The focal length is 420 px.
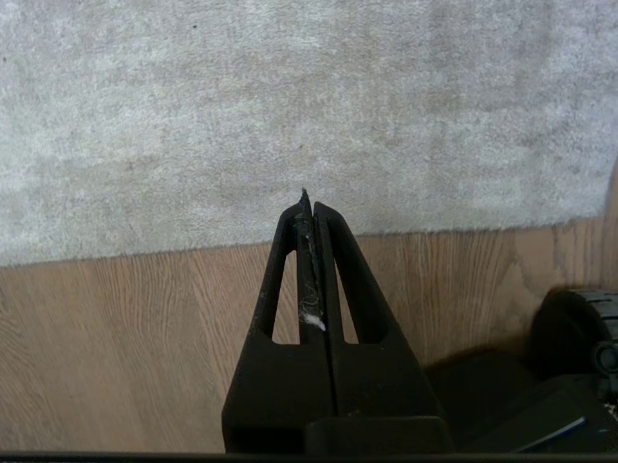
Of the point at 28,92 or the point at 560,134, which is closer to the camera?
the point at 28,92

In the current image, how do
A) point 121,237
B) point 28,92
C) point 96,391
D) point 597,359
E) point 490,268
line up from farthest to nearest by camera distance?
point 96,391 > point 490,268 > point 121,237 > point 28,92 > point 597,359

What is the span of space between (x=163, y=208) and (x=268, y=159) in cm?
13.7

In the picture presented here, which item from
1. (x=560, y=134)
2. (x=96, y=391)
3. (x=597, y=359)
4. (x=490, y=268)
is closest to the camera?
(x=597, y=359)

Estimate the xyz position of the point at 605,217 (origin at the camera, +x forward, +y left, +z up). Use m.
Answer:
(0.515, -0.343, 0.017)

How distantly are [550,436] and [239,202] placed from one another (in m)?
0.362

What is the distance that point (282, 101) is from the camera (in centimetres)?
43.5

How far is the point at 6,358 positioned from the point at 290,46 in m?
0.591

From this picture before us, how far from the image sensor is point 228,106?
0.434 metres

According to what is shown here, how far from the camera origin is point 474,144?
0.459m

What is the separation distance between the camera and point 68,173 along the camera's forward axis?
455 millimetres

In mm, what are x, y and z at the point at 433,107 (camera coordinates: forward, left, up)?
(445, -127, 128)

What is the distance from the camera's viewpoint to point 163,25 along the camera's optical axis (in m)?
0.399

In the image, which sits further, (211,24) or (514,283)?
(514,283)

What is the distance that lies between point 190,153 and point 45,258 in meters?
0.242

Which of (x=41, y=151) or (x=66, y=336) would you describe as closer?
(x=41, y=151)

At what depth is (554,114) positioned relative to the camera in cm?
44.7

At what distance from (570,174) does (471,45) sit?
0.178 meters

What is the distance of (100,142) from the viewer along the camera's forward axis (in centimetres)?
44.2

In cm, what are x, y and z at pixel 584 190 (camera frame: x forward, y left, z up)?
(48.1, -29.9, 4.5)

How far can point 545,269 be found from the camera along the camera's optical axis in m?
0.541

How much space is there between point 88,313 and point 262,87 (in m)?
0.383

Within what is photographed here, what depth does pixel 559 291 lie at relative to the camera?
1.819 feet
